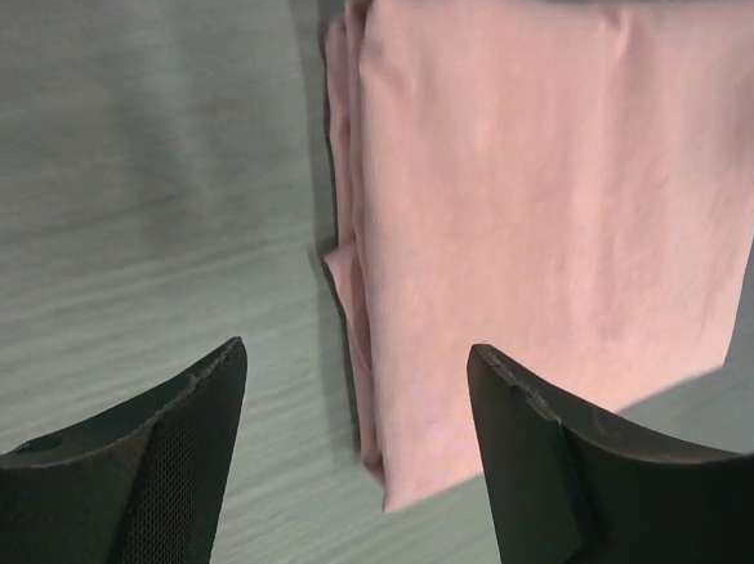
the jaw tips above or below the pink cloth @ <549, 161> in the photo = below
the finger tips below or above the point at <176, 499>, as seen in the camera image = above
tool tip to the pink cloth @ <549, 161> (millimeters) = 121
